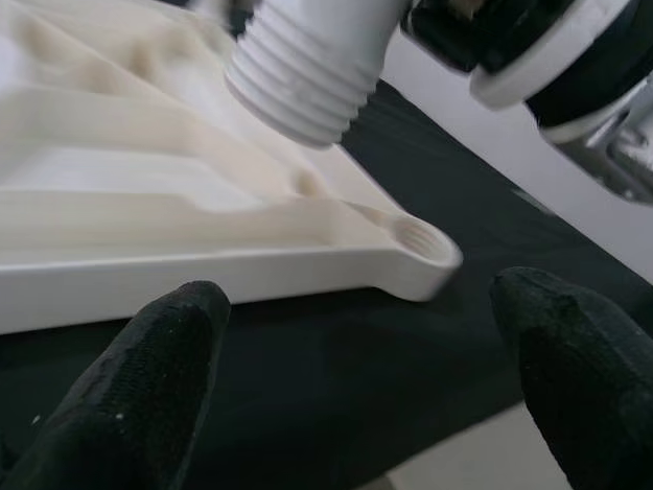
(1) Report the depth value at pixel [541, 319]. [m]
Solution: approx. 0.077 m
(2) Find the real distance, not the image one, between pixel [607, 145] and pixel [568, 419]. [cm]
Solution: approx. 11.1 cm
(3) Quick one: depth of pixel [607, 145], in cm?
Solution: approx. 14.2 cm
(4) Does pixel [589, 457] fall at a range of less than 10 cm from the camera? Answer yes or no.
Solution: yes
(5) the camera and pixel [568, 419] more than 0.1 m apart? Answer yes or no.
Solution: no
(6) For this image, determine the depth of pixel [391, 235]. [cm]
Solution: approx. 23.0 cm
